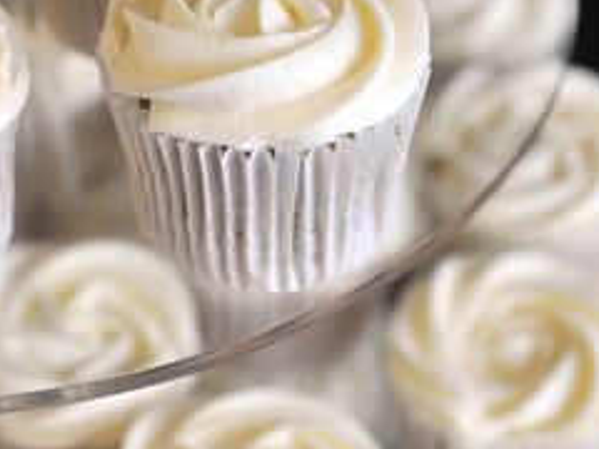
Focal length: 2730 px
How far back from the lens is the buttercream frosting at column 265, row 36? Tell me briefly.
Looks like 54.6 cm.

